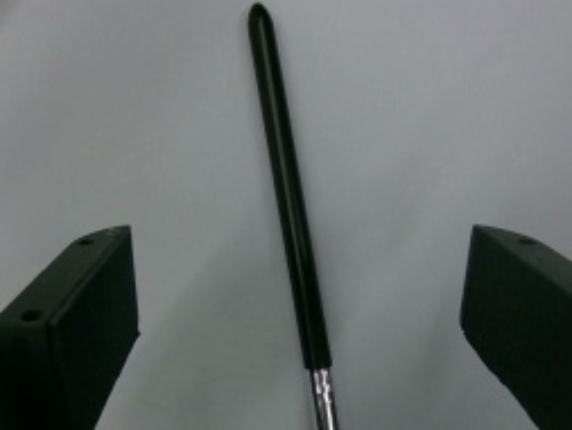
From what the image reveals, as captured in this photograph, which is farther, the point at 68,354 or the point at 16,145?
the point at 16,145

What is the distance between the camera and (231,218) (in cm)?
13.8

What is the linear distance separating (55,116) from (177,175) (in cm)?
4.1

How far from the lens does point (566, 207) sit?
0.137 metres

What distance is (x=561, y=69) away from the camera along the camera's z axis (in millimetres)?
140

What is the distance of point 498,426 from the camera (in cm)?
13.2

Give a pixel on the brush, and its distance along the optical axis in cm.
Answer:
(288, 166), 13.6 cm

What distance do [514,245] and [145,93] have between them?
105 mm

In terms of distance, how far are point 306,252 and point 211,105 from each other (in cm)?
5.0

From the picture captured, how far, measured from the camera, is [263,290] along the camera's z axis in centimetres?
13.6

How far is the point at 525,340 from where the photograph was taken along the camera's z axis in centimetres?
8.3

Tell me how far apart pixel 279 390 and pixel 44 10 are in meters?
0.130

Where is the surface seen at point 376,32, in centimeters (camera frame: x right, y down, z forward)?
(2.6, -5.2, 14.2)

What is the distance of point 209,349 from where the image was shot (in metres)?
0.134

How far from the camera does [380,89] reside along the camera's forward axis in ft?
0.460

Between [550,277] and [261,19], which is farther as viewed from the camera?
[261,19]

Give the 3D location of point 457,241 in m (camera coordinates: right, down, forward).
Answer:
(0.047, 0.007, 0.136)
